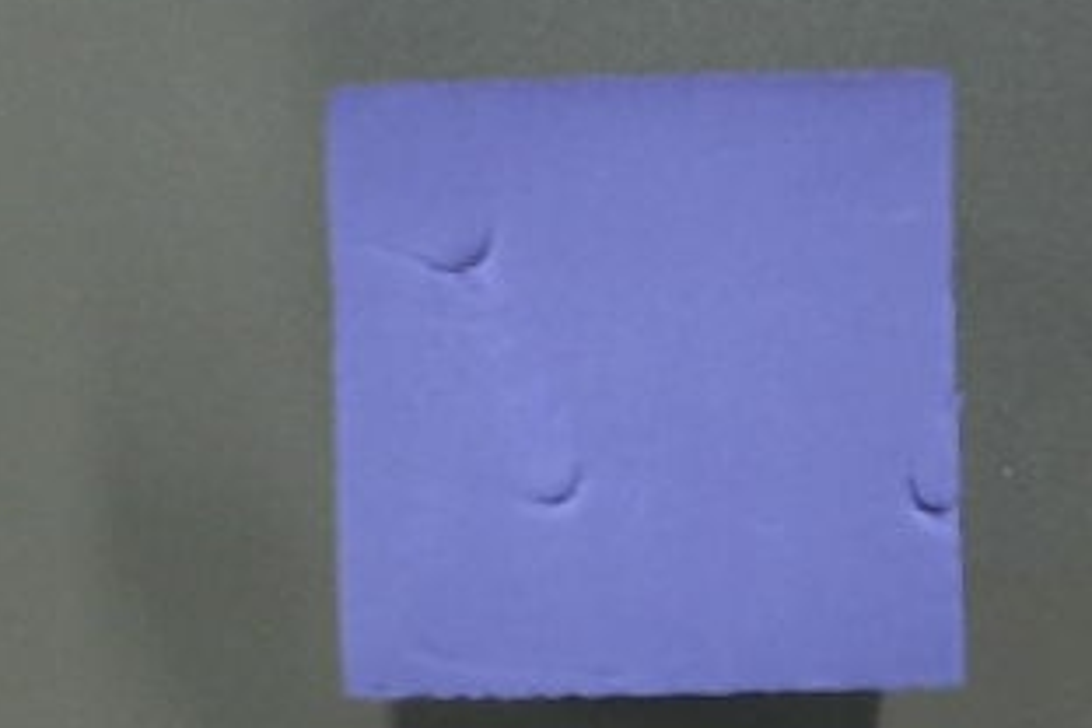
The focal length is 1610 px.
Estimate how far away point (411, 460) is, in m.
0.16
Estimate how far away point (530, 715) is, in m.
0.22
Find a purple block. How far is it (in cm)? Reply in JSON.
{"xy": [649, 309], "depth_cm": 15.8}
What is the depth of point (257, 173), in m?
0.22
